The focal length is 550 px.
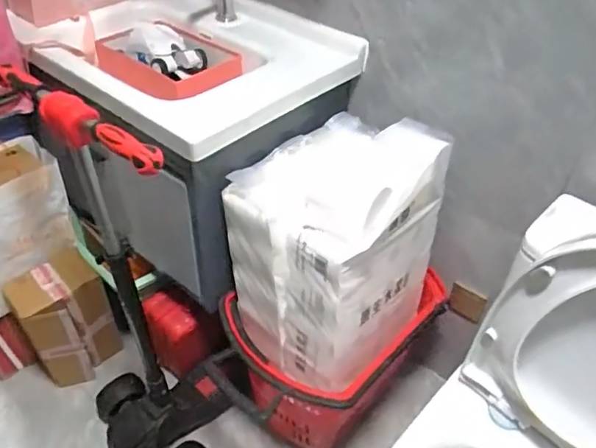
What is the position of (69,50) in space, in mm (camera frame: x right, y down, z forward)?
(-488, -370, 1169)

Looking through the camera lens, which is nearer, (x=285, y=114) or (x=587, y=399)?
(x=587, y=399)

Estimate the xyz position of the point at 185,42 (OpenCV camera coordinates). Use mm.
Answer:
(-254, -408, 1232)

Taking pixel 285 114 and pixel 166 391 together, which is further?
pixel 166 391

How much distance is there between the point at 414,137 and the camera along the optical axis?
1.08 meters

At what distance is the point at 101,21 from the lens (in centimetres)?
129.5

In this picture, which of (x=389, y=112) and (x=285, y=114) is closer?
(x=285, y=114)

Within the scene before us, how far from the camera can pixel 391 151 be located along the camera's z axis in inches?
42.41

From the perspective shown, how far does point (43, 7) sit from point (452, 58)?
974 millimetres

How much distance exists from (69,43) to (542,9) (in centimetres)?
101.1

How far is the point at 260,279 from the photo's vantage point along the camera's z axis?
1.11 m

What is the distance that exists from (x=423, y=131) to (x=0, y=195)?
0.88 meters

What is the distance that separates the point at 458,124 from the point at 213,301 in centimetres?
70.9

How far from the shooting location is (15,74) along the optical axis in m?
0.83

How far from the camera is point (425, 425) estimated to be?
3.415ft

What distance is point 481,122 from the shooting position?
4.171ft

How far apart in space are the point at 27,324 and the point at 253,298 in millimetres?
535

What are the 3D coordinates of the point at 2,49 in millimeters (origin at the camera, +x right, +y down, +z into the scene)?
(-590, -349, 1093)

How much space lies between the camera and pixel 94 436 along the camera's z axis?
4.543ft

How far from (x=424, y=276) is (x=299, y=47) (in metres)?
0.58

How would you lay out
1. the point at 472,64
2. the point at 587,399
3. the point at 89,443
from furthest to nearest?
1. the point at 89,443
2. the point at 472,64
3. the point at 587,399

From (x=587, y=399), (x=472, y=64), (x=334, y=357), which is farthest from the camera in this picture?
(x=472, y=64)

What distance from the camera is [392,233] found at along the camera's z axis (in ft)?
3.40
